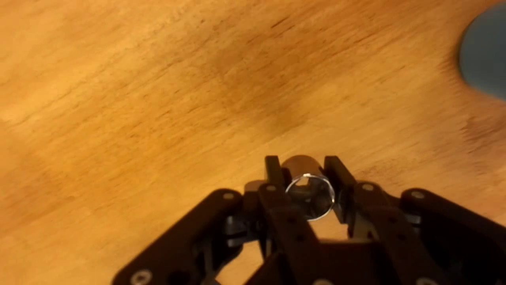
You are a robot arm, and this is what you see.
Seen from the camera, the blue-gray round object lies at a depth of 16.0 cm.
